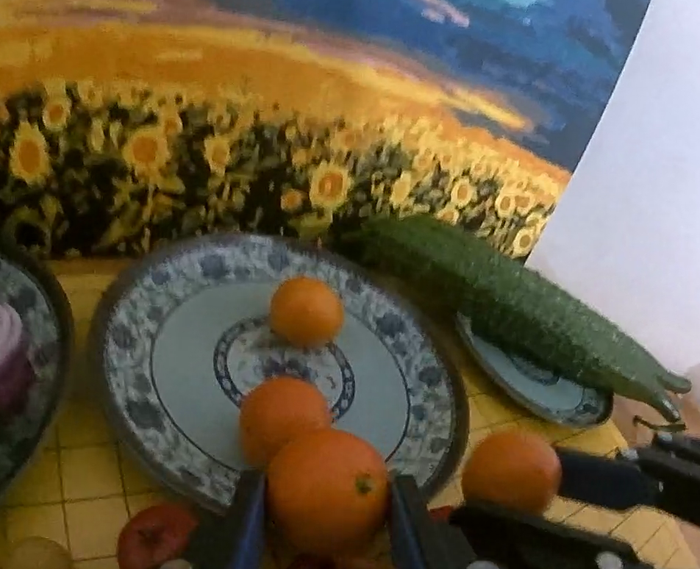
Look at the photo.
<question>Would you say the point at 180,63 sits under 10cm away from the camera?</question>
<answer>no</answer>
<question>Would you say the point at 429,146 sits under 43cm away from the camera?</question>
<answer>yes</answer>
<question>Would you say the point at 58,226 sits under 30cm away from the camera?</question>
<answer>yes</answer>
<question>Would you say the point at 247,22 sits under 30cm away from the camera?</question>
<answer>yes</answer>
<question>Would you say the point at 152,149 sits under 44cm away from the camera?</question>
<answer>yes</answer>
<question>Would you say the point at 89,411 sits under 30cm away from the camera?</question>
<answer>yes</answer>
